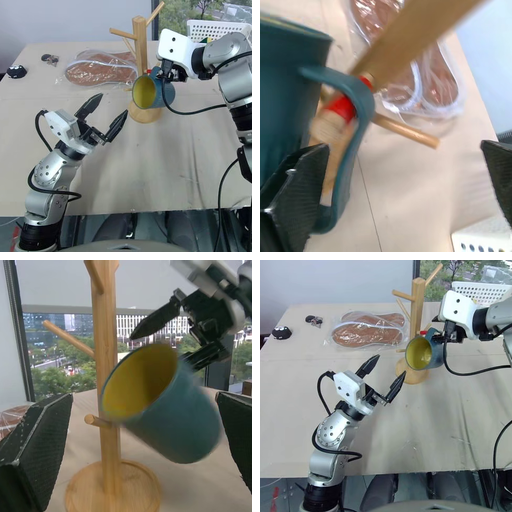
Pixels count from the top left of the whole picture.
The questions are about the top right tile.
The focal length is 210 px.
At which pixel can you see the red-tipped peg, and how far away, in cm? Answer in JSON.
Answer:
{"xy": [339, 108], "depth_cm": 9.5}

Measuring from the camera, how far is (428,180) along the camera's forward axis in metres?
0.339

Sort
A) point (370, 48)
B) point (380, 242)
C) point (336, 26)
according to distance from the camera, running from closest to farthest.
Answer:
point (370, 48) < point (380, 242) < point (336, 26)

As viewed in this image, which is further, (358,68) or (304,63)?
(358,68)

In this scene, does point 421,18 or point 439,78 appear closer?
point 421,18

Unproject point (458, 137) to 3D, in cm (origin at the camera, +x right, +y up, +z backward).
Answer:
(14.4, -2.3, -41.1)

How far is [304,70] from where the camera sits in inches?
3.51

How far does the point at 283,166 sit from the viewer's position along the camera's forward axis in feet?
0.229

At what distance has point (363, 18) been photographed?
0.302 meters

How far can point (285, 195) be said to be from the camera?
0.061m

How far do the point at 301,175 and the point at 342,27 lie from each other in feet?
1.096

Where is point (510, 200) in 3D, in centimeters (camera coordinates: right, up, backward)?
(4.7, -2.8, -7.7)

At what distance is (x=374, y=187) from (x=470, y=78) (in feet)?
1.280

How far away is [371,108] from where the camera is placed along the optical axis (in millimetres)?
95

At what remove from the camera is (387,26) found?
0.318ft

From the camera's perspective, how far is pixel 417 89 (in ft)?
0.959
